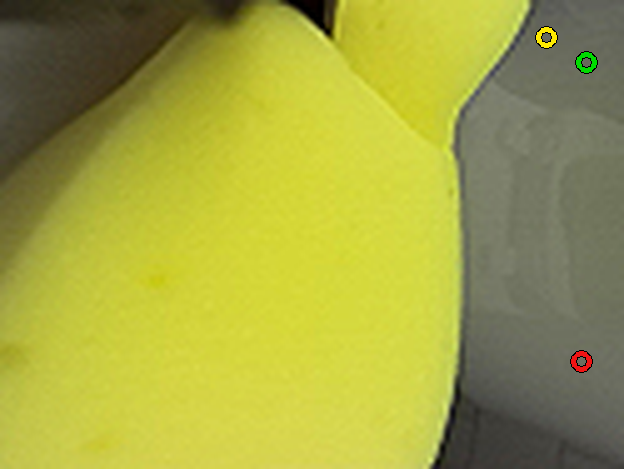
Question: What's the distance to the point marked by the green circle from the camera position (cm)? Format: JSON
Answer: {"estimate_cm": 27.5}

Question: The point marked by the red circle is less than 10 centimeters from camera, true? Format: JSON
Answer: {"estimate": false}

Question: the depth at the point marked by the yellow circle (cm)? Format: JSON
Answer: {"estimate_cm": 28.7}

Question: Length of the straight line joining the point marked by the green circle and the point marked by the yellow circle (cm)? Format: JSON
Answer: {"estimate_cm": 3.3}

